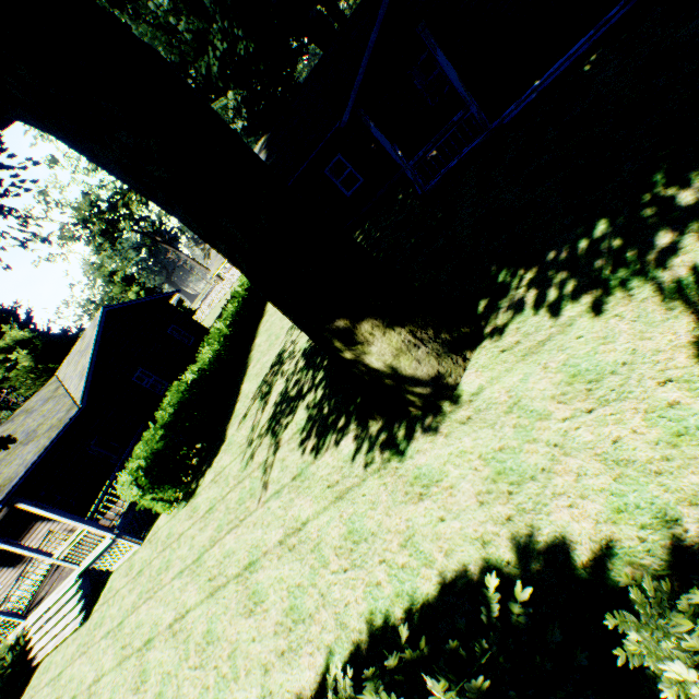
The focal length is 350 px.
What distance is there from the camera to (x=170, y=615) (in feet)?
27.2

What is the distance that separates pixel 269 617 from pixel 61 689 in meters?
10.5

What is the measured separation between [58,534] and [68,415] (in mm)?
11126

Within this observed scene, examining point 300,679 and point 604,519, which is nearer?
point 604,519

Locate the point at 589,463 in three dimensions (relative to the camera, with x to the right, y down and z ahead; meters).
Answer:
(2.51, 1.20, 3.66)

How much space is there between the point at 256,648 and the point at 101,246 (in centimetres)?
5247

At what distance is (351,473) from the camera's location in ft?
21.1

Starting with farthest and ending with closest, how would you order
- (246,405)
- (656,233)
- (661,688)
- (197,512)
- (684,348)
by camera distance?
(246,405), (197,512), (656,233), (684,348), (661,688)

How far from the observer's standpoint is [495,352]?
5535 millimetres

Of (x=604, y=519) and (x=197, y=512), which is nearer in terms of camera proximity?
(x=604, y=519)

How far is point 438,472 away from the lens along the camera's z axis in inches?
197

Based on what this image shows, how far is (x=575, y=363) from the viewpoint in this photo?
4430 mm

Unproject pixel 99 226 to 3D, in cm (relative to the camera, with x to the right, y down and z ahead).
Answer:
(-2948, -1451, 4128)

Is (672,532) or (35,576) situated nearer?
(672,532)

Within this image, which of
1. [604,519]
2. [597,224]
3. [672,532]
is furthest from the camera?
[597,224]

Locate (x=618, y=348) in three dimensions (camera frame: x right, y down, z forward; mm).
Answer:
(3178, -6, 4125)

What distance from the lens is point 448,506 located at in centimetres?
458

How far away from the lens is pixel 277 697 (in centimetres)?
480

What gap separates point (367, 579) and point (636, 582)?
10.4 feet

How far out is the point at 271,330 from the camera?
17359mm

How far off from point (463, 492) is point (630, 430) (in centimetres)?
198

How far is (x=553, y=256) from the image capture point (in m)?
5.83

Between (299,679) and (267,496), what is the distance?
384cm
